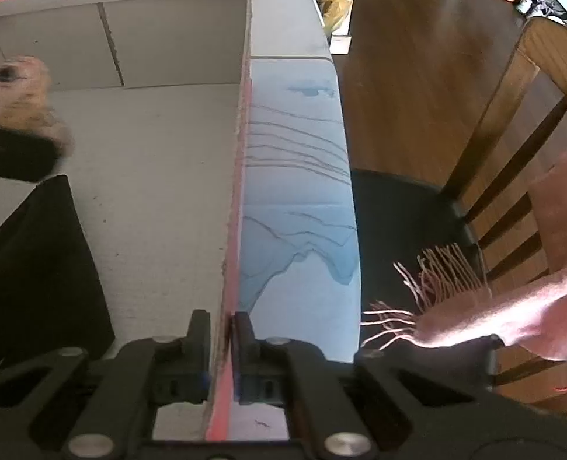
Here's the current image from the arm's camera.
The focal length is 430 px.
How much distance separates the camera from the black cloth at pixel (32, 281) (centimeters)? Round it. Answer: 22
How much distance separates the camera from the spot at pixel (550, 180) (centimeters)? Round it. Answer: 45
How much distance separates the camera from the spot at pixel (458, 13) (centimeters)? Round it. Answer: 177
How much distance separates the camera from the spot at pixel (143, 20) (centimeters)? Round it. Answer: 26
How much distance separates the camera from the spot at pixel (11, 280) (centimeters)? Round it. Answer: 21
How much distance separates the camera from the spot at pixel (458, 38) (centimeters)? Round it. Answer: 166
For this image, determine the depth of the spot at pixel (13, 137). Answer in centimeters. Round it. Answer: 13
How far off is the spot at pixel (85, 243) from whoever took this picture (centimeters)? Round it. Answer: 24
